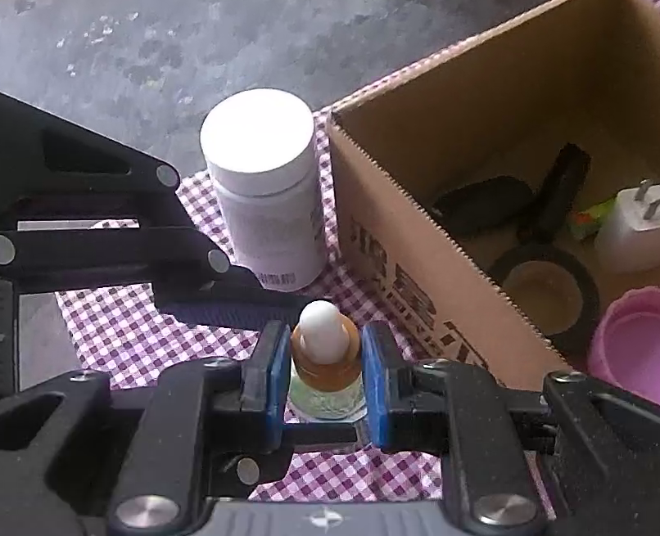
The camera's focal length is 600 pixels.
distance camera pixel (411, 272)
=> 276 mm
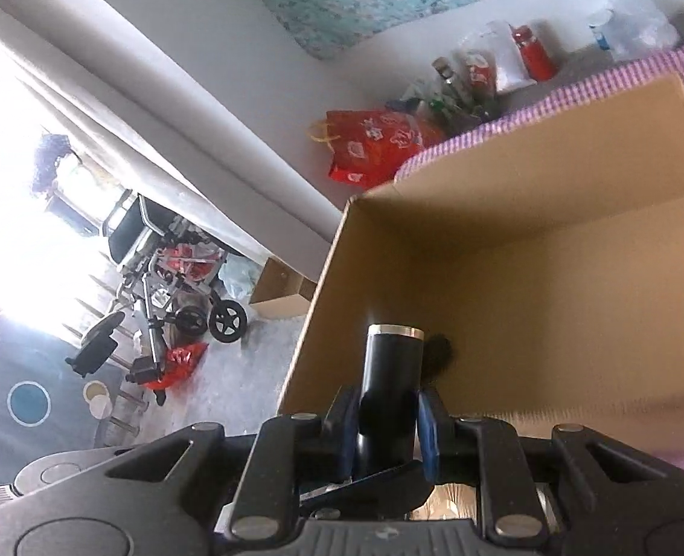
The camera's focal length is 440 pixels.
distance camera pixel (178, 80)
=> 1075 mm
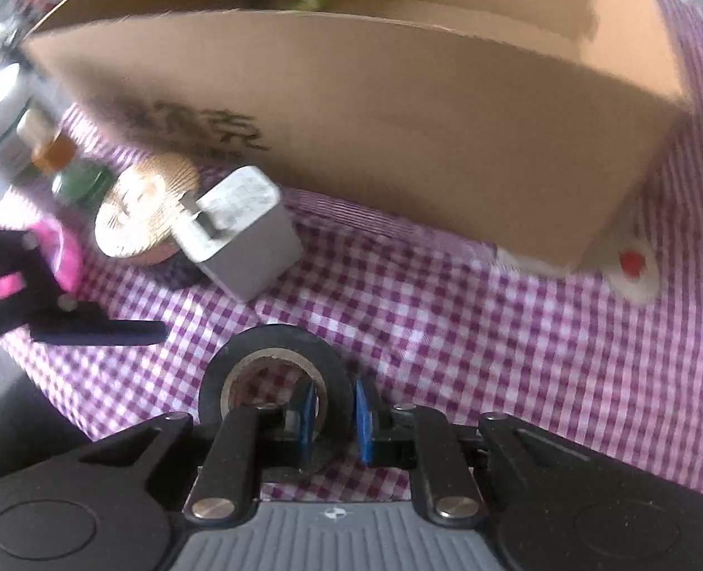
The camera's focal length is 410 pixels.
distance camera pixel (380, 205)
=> 189 mm
